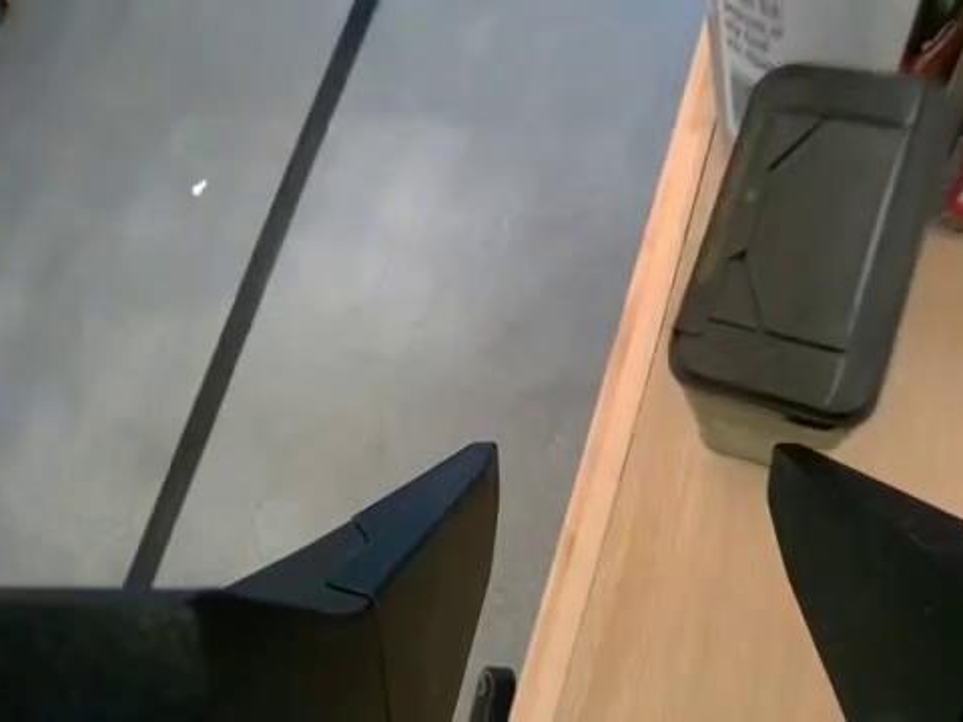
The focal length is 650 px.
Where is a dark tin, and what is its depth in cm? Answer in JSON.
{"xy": [799, 239], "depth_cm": 9.7}
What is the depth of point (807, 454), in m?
0.098
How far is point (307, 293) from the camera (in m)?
1.406
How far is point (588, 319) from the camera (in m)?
1.228
